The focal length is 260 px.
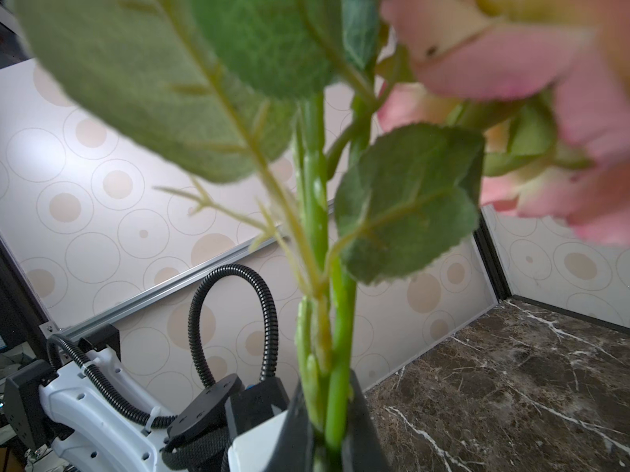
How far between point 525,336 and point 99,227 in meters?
0.960

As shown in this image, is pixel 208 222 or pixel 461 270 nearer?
pixel 208 222

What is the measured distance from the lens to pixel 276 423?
0.121 metres

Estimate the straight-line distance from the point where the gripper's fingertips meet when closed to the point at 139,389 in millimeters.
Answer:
313

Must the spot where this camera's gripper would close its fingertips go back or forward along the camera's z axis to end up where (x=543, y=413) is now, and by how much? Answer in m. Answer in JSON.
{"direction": "forward", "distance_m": 0.310}

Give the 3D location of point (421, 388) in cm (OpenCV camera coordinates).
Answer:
(23.4, 31.1, 56.6)

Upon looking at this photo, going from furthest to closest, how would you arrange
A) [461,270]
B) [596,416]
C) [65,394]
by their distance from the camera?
[461,270] → [596,416] → [65,394]

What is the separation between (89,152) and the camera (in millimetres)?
595

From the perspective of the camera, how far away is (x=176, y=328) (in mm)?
628

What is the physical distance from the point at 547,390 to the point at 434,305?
12.40 inches

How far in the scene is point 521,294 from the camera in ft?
2.283

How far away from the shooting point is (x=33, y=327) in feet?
1.855

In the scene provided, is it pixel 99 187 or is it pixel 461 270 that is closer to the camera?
pixel 99 187

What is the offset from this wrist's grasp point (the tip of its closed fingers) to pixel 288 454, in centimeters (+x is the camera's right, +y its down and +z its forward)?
(-1.2, -0.3, -3.4)

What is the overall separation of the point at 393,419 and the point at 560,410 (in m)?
0.280

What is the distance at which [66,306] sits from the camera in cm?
59.9

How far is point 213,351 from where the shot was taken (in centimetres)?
64.9

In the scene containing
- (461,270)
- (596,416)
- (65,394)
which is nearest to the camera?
(65,394)

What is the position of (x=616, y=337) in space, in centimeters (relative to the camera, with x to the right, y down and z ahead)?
(55.5, 17.4, 45.4)

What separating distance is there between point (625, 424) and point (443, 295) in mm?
410

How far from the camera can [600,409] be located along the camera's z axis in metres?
0.373

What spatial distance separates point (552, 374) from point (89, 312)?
0.936 metres

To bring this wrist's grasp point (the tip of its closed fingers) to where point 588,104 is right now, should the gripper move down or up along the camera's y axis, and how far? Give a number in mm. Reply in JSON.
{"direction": "up", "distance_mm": 76}

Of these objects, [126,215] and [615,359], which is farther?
[126,215]

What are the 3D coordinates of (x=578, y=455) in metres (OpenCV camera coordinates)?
(0.359, 0.279, 0.340)

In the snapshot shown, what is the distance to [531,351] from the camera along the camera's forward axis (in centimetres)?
51.4

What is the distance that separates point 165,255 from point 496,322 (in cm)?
80.6
